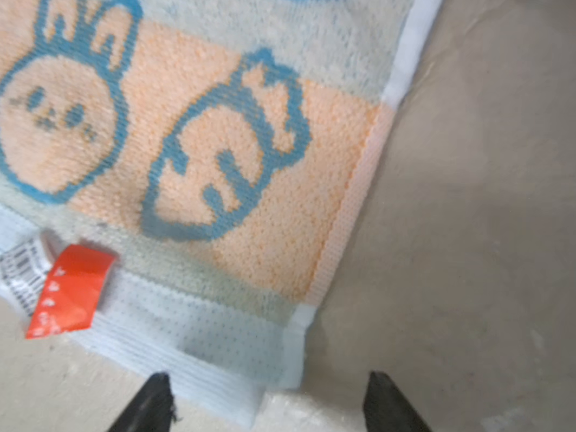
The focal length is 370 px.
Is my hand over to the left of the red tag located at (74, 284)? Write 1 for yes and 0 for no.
0

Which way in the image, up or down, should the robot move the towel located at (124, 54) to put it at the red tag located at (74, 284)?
down

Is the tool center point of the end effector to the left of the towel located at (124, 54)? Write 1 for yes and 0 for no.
0

